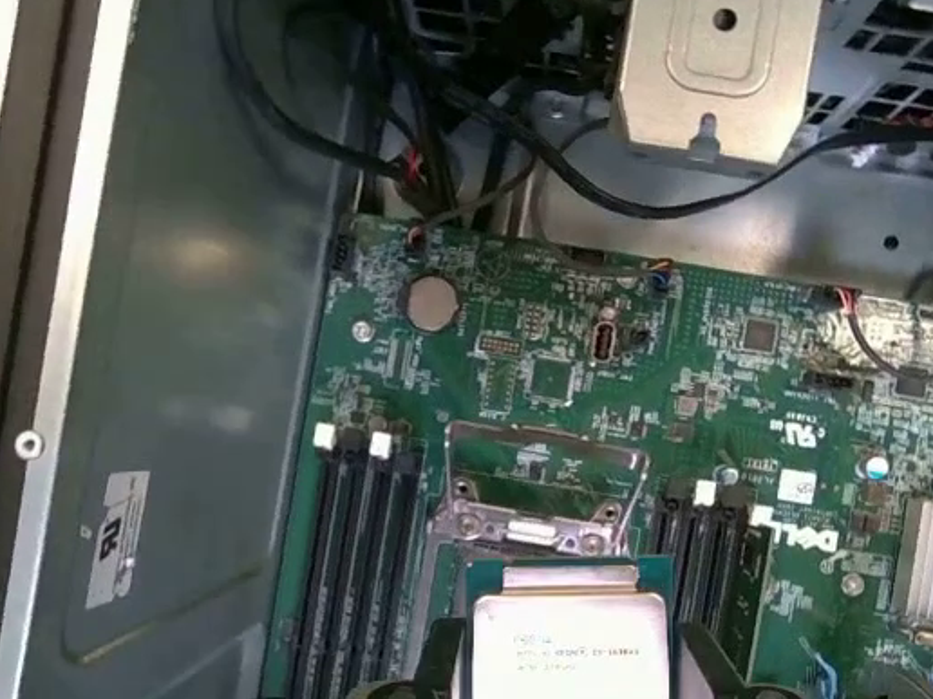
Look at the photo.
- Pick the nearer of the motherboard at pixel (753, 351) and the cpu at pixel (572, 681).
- The cpu.
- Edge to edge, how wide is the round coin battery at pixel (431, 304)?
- 2.1 cm.
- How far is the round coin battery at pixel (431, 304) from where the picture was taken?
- 26.3 cm.
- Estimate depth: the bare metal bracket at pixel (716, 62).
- 18.3 cm.
